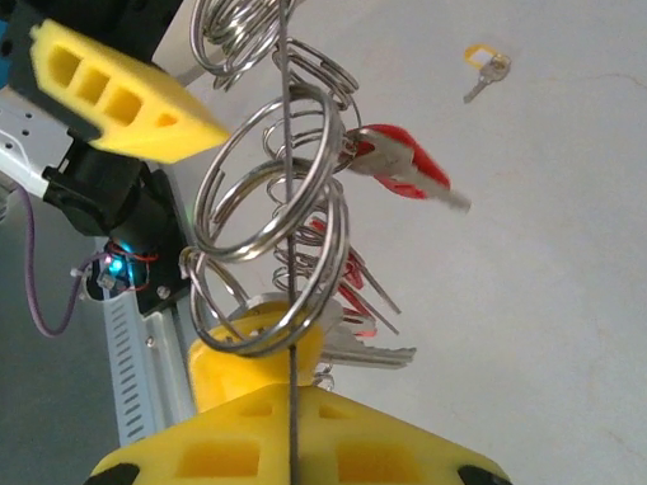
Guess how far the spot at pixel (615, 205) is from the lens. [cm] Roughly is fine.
37 centimeters
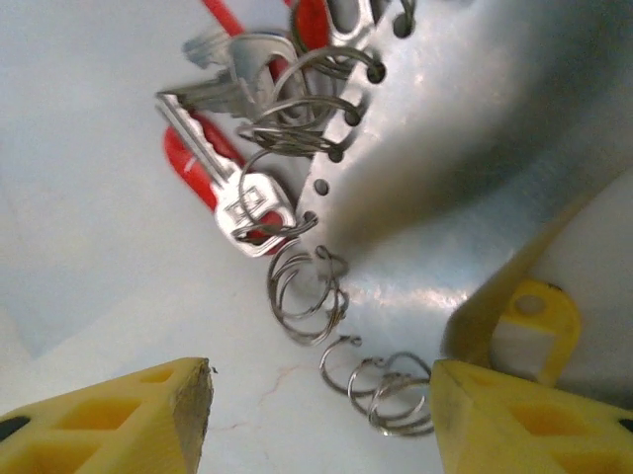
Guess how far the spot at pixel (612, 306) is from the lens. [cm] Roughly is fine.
8 centimeters
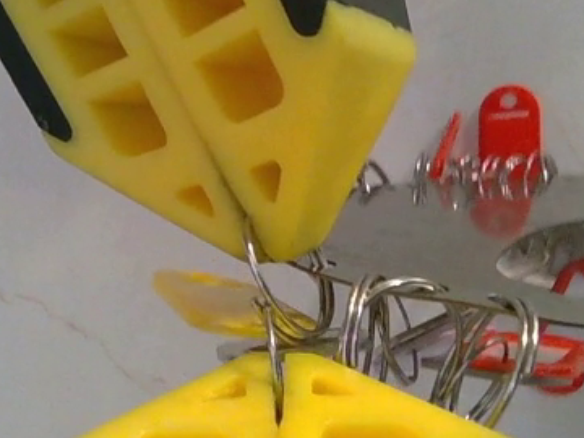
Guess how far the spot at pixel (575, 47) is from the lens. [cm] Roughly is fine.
23 centimeters
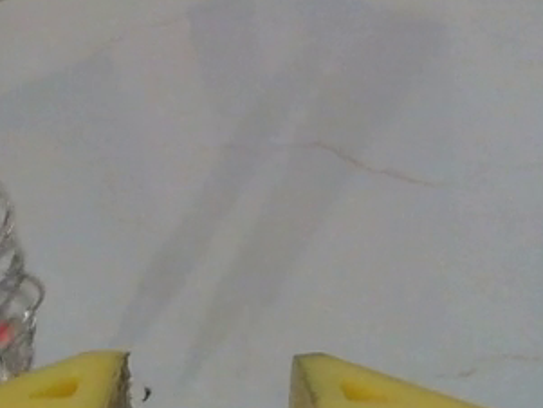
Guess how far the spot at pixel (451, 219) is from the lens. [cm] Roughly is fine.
33 centimeters
